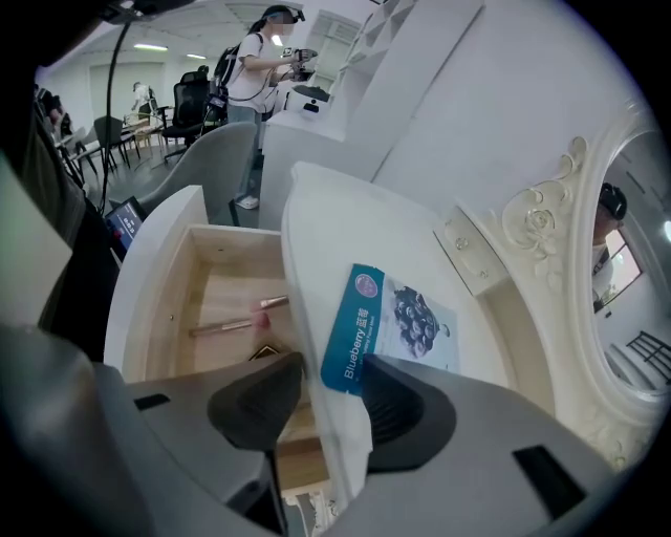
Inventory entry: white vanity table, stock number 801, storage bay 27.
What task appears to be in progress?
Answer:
Tidying items at a dressing table
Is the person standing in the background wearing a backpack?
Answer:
Yes
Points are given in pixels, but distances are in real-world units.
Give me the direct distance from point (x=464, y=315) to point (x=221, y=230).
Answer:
Approximately 37.7 cm
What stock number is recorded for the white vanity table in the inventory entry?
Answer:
801
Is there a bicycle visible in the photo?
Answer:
No
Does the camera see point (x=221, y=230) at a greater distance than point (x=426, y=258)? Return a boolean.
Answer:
False
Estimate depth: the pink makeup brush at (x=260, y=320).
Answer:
Approximately 21.9 cm
